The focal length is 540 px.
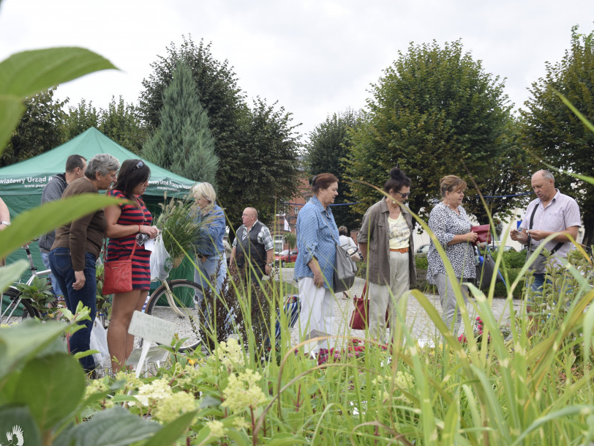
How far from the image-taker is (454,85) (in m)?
17.6

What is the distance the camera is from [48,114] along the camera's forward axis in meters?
16.8

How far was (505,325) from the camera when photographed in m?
3.78

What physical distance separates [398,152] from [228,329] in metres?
15.8

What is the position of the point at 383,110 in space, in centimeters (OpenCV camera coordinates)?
(293, -379, 1831)

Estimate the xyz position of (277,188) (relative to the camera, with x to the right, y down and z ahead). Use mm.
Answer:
(-764, -1361, 21432)

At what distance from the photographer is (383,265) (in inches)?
188

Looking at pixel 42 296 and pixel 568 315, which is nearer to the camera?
pixel 568 315

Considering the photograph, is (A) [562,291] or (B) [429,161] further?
(B) [429,161]

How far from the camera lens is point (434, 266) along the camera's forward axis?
15.8ft

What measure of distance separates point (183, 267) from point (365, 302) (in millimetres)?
7074

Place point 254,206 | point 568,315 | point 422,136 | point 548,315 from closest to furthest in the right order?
1. point 568,315
2. point 548,315
3. point 422,136
4. point 254,206

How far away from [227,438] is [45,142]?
17718 mm

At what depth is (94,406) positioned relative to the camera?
4.04ft

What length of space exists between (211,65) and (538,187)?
754 inches

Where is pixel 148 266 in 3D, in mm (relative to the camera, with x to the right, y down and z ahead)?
(-1071, 310, 3910)

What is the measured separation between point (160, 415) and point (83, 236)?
9.60 ft

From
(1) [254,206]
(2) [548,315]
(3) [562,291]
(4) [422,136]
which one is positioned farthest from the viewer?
(1) [254,206]

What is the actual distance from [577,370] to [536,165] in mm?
17525

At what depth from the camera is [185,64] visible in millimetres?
21256

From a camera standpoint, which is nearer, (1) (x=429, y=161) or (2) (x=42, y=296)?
(2) (x=42, y=296)

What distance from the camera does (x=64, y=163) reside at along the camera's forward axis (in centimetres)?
917

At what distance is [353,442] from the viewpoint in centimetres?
128
